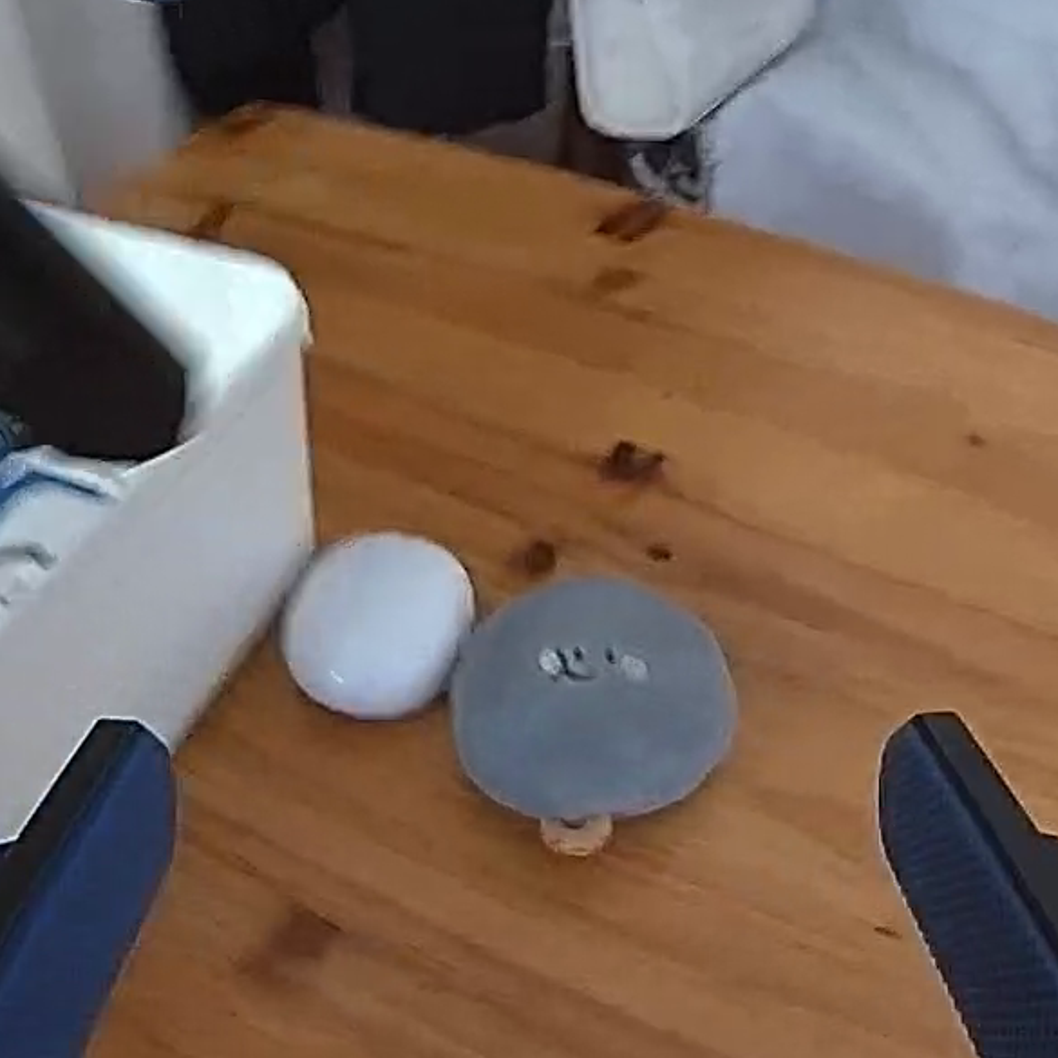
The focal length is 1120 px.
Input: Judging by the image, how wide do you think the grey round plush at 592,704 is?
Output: I'd estimate 2.6 inches.
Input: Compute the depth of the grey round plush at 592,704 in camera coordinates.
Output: I'd say 9.9 inches.
